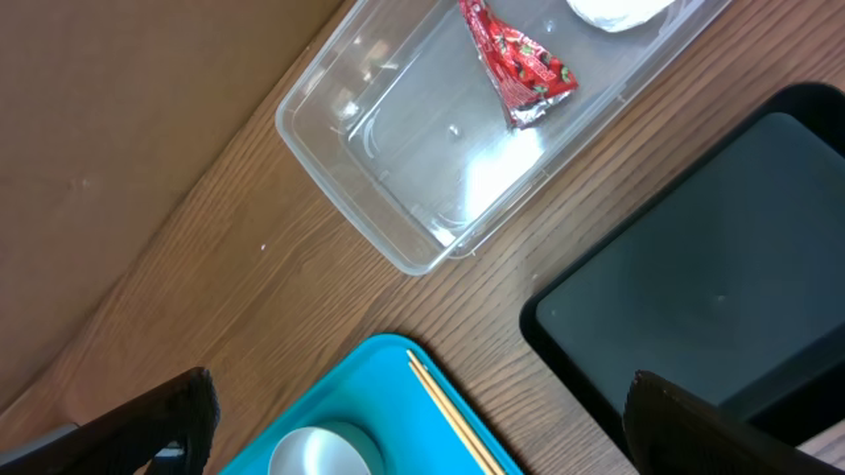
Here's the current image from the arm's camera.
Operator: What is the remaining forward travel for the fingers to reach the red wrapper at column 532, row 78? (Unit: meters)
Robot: It's 0.32m.
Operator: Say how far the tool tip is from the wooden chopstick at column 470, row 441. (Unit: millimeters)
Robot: That's about 354mm.
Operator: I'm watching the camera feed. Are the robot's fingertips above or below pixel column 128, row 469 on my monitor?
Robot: In the image, the robot's fingertips are above pixel column 128, row 469.
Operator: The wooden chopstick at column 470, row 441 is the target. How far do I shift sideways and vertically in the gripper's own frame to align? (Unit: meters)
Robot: You'd move 0.05m right and 0.28m down.
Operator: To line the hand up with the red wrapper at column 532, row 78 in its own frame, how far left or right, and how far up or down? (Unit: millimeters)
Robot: Move the gripper 96mm right and 42mm up.
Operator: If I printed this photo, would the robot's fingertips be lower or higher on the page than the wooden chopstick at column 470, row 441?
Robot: The robot's fingertips are higher in the photo.
